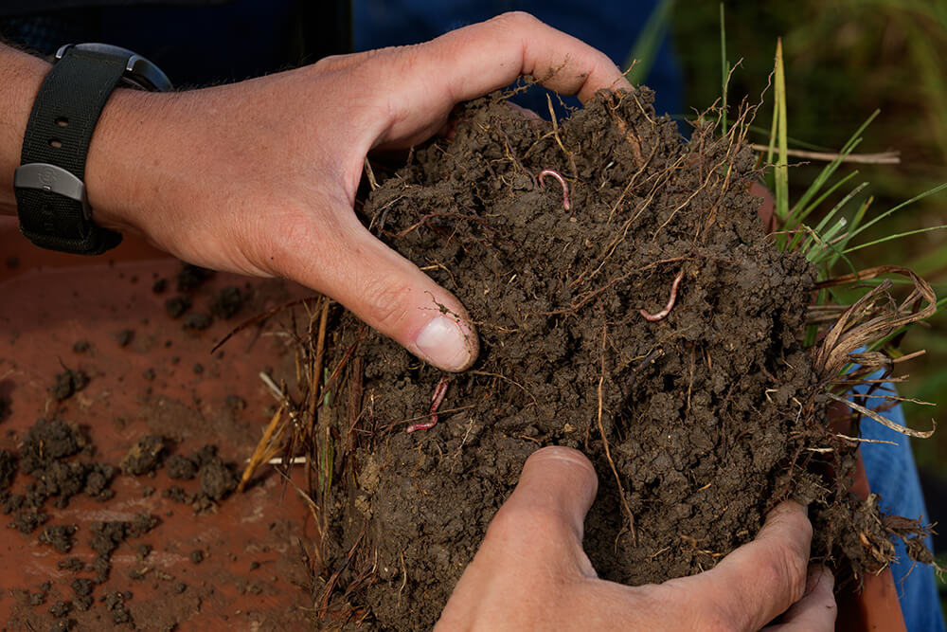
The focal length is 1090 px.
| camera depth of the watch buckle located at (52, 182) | 33.0 cm |
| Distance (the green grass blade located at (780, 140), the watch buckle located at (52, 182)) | 23.1 cm |
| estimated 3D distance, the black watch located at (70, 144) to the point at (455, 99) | 11.6 cm |
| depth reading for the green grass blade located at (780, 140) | 36.0 cm |
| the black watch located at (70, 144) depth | 32.7 cm |
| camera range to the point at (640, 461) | 29.3 cm |
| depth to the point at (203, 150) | 31.7 cm |
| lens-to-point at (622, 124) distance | 32.0 cm |
